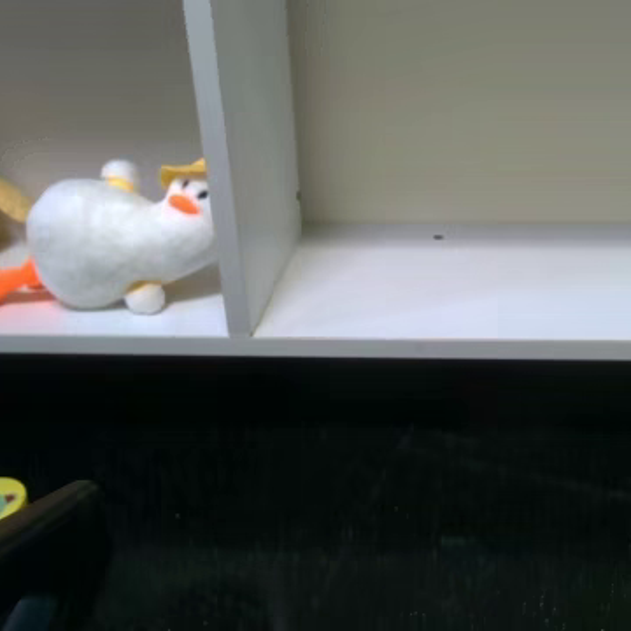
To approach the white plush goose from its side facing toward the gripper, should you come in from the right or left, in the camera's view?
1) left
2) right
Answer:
2
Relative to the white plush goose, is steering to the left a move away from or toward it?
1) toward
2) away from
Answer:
1
